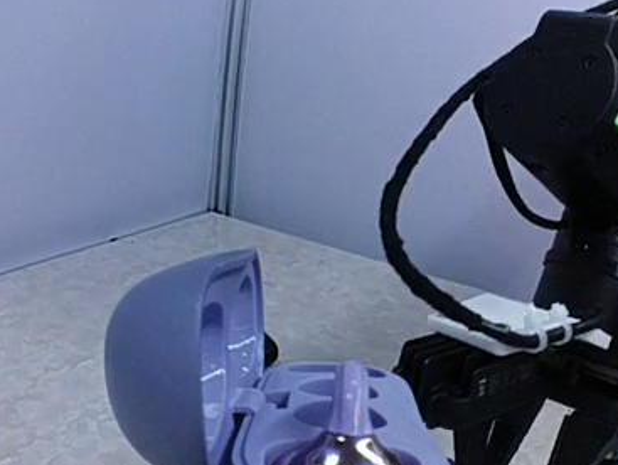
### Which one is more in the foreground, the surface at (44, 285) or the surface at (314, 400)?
the surface at (314, 400)

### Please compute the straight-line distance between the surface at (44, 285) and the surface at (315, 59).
52.8 centimetres

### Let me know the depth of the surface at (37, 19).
63.3 centimetres

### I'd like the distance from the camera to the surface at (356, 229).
93.7 centimetres

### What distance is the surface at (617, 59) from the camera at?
19.9 centimetres

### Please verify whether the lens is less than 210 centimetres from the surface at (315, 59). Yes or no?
yes

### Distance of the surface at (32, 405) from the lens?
42.5 centimetres

